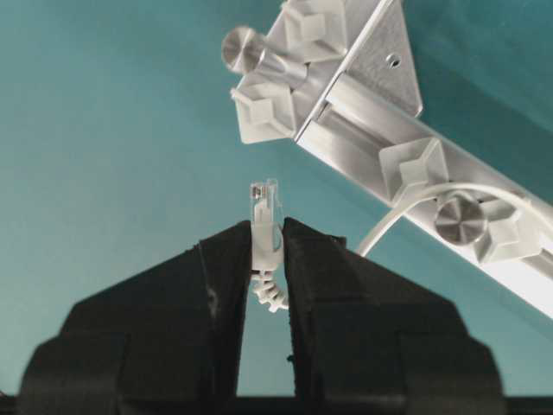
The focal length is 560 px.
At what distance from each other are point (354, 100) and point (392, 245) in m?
0.064

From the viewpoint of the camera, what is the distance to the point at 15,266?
280mm

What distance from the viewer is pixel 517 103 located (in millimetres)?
204

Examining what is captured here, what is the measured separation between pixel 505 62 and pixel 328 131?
0.231 ft

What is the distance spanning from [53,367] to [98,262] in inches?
7.97

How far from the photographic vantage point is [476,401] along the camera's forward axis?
68mm

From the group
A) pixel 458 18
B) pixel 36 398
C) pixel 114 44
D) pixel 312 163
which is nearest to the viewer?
pixel 36 398

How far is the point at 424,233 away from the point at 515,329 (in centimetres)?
5.0

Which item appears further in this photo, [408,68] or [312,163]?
[312,163]

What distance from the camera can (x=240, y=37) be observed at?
0.144 m

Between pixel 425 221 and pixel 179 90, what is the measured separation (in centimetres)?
12.2

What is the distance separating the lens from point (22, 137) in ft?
0.889

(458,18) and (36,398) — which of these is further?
(458,18)

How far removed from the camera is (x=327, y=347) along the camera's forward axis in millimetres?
76

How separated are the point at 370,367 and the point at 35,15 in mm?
254

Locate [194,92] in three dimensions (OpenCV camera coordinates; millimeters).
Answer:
(-34, -53, 243)

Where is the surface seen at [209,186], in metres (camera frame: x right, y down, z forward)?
(-0.028, -0.013, 0.244)

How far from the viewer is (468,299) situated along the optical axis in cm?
21.7

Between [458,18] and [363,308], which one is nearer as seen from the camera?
[363,308]

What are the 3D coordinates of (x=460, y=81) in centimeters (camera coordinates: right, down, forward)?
(7.0, -5.0, 20.8)

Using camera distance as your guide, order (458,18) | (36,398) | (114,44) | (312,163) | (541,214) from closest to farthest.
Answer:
(36,398), (541,214), (458,18), (312,163), (114,44)

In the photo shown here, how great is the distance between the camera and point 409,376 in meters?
0.070

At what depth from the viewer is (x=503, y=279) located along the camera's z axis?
0.183 metres
